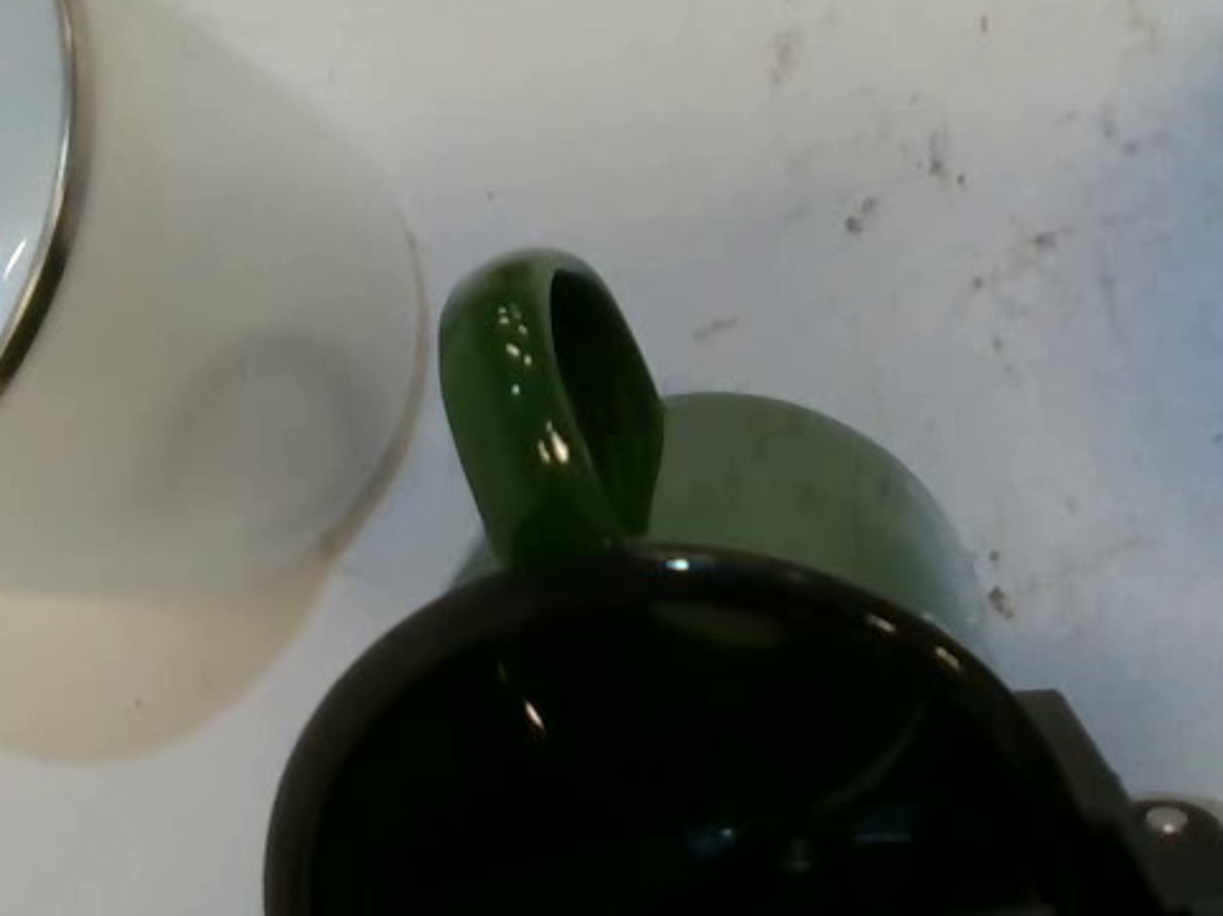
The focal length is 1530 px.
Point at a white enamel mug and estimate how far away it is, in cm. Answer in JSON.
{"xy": [169, 416], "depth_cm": 22.4}
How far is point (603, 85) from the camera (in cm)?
27.8
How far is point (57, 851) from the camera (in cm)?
29.4
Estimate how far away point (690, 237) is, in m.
0.270
